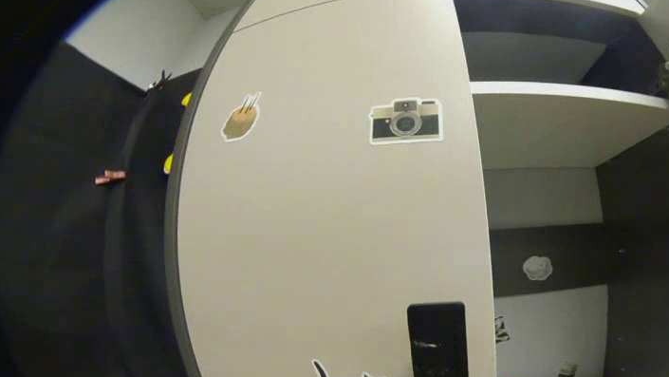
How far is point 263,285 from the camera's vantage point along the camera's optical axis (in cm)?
20.7

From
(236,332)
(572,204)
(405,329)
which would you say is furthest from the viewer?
(572,204)

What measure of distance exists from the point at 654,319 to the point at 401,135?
40.2 cm

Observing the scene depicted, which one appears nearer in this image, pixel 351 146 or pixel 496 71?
pixel 351 146

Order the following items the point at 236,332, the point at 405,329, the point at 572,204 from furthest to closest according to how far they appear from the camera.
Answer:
the point at 572,204 > the point at 236,332 > the point at 405,329

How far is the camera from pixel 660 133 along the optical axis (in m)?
0.19

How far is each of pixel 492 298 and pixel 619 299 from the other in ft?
1.19

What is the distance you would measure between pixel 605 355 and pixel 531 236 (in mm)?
291

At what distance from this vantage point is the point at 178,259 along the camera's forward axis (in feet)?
0.79

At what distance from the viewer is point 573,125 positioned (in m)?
0.25

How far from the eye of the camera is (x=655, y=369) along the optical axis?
0.470 ft

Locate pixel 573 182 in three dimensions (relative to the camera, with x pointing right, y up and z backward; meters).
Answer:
(0.380, 0.030, -0.383)

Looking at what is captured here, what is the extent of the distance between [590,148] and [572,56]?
17.5 cm

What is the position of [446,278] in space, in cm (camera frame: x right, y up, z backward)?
(6.6, -6.2, -16.6)

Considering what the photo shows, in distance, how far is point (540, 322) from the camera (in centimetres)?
34.6

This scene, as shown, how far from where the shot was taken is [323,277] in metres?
0.19

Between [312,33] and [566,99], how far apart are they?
0.813 ft

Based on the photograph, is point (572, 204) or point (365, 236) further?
point (572, 204)

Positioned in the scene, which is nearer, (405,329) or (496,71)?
(405,329)

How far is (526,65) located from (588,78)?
11.3cm

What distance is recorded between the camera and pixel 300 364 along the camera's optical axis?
0.18 m

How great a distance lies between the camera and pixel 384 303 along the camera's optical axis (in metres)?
0.17

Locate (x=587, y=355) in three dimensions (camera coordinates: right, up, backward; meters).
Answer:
(0.404, -0.308, -0.295)
